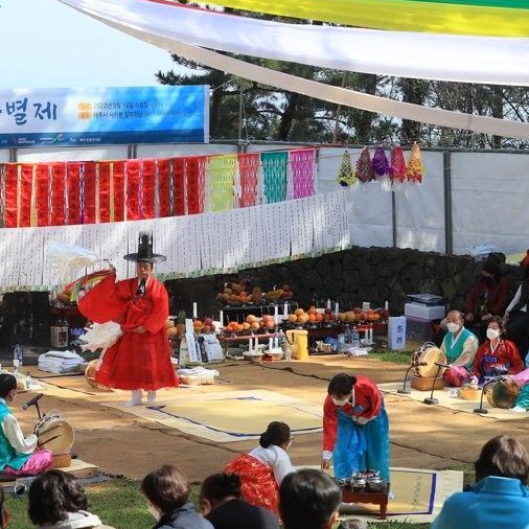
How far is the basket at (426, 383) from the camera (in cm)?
1358.6
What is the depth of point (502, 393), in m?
12.52
